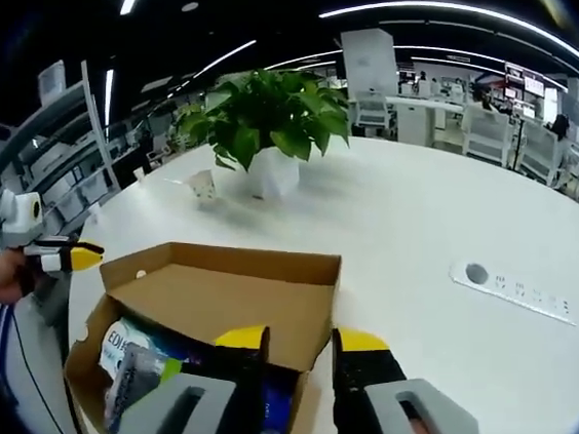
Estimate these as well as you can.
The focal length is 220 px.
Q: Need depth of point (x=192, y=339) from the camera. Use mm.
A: Approximately 148 mm.
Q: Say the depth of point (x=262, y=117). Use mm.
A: Approximately 390 mm.
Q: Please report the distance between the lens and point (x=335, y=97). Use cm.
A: Approximately 38.6 cm.
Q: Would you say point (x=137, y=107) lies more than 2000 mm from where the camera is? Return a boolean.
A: True
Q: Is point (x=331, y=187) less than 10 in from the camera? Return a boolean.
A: False
